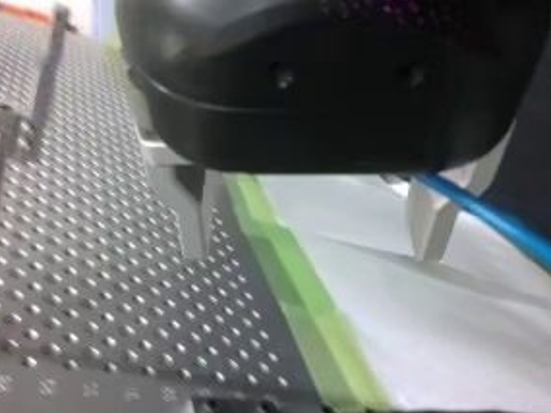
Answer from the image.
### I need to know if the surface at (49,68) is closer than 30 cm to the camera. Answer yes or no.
yes

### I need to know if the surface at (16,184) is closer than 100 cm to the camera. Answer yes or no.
yes

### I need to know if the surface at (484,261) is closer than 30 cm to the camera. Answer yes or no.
no

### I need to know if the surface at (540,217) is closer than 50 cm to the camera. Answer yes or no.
no

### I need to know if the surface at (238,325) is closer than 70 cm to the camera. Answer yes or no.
yes

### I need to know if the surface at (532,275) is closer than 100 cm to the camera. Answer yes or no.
yes

